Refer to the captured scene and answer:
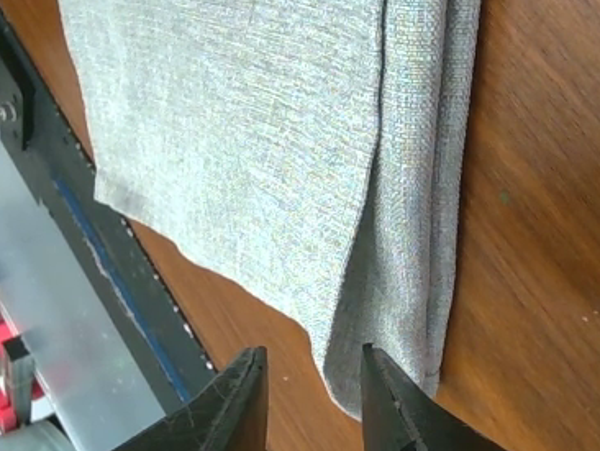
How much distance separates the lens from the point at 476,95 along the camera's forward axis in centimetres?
15.9

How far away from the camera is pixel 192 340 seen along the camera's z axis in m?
0.370

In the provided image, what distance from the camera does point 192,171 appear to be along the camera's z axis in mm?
285

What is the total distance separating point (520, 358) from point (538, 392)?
0.43 inches

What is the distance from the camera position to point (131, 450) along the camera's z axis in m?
0.085

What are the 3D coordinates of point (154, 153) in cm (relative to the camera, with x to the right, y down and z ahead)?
(-6.8, -3.3, 30.9)

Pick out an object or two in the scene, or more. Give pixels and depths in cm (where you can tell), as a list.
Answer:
- little open (313,366)
- metal rail (59,289): 56.1 cm

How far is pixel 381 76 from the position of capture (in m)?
0.166

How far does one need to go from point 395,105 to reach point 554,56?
0.037m

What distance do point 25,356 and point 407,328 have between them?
2.536 feet

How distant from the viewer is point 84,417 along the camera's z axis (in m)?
0.695

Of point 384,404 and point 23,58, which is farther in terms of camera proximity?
point 23,58

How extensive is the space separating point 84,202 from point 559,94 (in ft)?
1.137

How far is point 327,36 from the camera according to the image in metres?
0.183

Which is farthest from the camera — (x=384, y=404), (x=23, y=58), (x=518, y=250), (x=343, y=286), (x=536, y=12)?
(x=23, y=58)

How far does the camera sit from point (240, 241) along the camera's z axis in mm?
269

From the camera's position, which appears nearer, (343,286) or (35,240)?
(343,286)

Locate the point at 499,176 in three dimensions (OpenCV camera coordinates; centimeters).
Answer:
(5.0, -1.2, 16.1)
